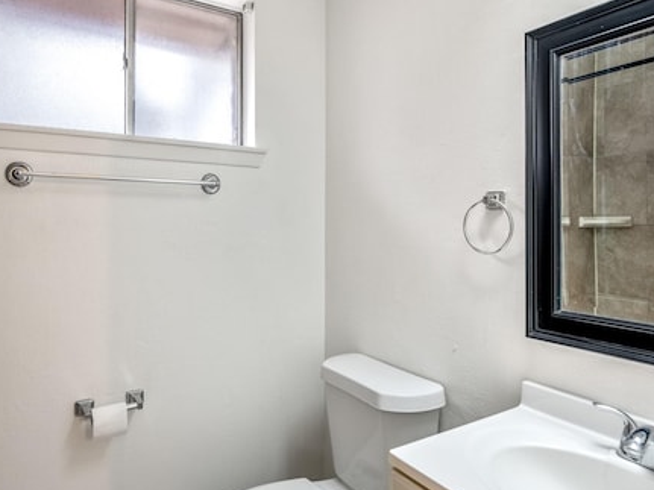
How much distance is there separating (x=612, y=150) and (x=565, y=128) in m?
0.12

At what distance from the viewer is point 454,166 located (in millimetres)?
1385

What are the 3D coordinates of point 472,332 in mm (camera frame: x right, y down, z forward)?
(420, 252, 1356)

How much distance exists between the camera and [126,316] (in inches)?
57.9

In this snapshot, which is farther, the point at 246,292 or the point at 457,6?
the point at 246,292

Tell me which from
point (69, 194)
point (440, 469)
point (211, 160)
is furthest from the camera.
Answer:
point (211, 160)

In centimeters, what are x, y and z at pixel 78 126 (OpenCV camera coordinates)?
(-84, -40, 141)

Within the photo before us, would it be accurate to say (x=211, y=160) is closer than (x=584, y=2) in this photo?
No

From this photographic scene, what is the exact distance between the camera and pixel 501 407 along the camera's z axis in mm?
1295

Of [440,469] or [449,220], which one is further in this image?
[449,220]

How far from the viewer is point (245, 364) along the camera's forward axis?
1.74 m

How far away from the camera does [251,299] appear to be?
174cm

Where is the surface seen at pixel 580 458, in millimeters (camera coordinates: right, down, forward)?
(527, 445, 1011)

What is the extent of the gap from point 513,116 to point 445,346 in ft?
2.33

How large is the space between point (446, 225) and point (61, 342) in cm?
126

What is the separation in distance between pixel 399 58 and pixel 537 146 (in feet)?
2.06

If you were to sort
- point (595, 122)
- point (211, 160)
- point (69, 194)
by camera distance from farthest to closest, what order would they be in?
point (211, 160) → point (69, 194) → point (595, 122)

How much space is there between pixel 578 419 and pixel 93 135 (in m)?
1.55

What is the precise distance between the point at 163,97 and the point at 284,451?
148 cm

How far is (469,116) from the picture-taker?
1335 mm

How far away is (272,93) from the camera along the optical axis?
173 centimetres

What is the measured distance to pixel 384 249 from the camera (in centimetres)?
164

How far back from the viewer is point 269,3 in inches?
67.2
